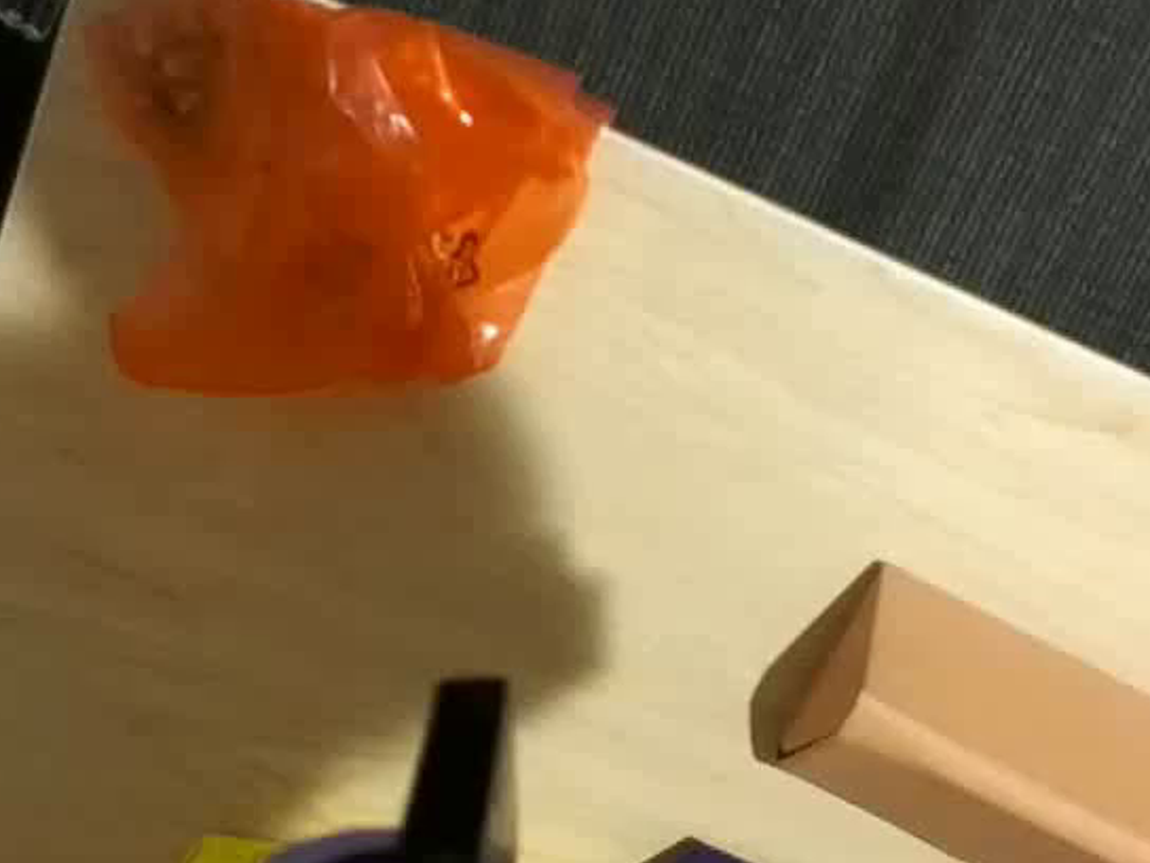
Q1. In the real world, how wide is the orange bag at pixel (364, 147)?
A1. 11.5 centimeters.

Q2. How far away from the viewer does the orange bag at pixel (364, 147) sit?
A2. 41.7 centimeters.

